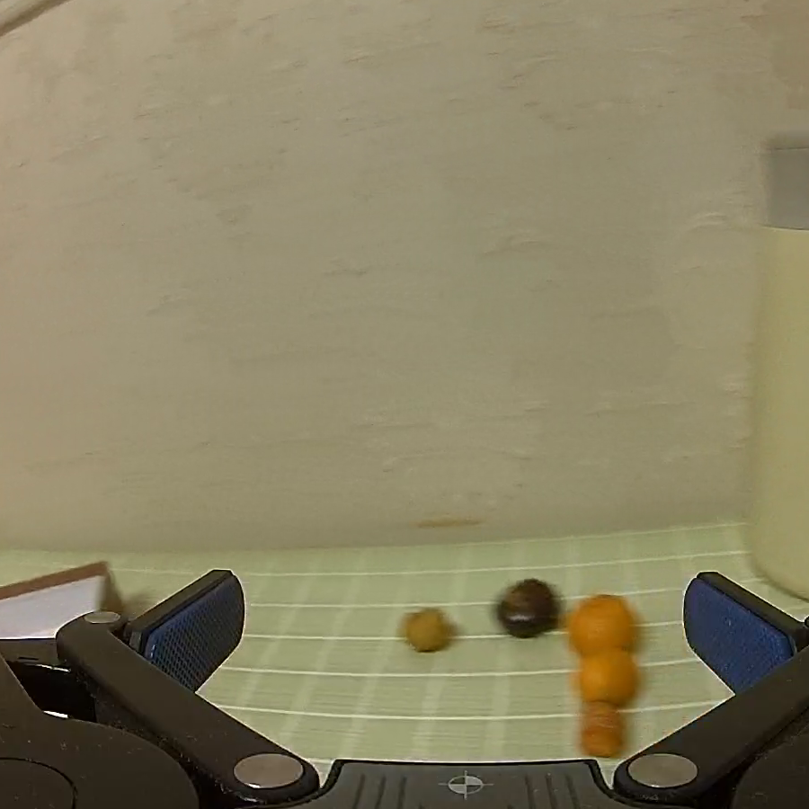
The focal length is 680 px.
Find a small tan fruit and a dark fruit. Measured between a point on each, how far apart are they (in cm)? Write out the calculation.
Small tan fruit: pixel (427, 630), depth ≈ 37.0 cm
Dark fruit: pixel (527, 606), depth ≈ 37.4 cm
Offset in the image plane ≈ 5.8 cm
Depth offset = 37.4 - 37.0 = 0.4 cm
Straight-line distance = √(offset in the image plane² + depth offset²) = √(5.8² + 0.4²) = 5.8 cm
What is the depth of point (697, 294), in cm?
42.5
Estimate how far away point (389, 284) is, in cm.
45.2
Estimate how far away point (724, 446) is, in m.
0.456
